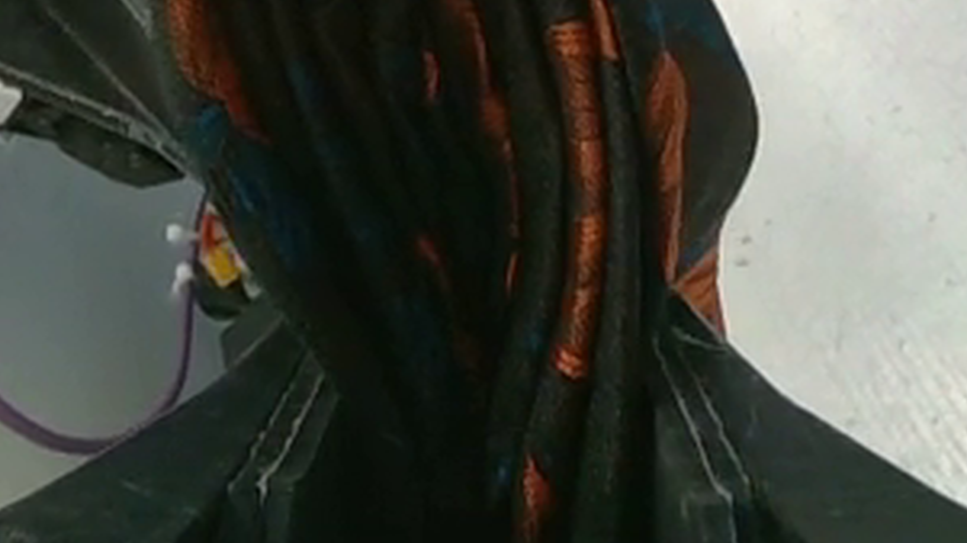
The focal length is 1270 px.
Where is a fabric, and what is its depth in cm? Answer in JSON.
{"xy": [464, 104], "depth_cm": 11.2}
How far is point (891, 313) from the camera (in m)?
0.365
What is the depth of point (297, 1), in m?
0.108
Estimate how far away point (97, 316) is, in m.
0.695
